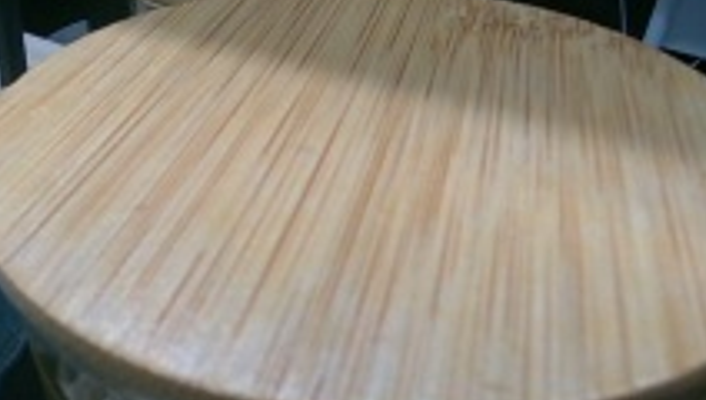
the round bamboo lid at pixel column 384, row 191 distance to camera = 59 mm
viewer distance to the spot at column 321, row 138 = 65 mm
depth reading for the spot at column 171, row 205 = 56 mm
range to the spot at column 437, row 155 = 64 mm
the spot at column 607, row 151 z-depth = 66 mm
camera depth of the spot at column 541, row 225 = 57 mm
